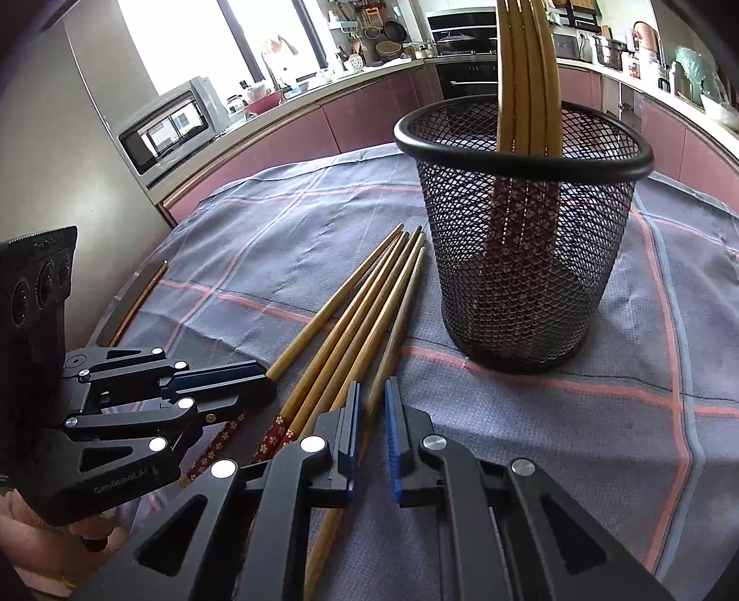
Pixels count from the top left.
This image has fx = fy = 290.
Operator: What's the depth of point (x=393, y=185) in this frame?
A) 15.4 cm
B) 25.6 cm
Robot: B) 25.6 cm
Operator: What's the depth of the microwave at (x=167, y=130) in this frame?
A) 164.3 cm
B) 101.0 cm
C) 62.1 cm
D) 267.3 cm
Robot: C) 62.1 cm
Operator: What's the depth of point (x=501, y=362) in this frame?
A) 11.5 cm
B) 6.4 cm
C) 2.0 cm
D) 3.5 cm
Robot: A) 11.5 cm
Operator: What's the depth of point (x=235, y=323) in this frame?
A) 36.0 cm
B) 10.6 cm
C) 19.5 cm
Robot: C) 19.5 cm
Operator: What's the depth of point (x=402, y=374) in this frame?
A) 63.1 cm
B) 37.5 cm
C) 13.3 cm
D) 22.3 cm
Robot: C) 13.3 cm
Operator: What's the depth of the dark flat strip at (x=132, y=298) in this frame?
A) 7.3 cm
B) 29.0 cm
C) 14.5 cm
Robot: B) 29.0 cm
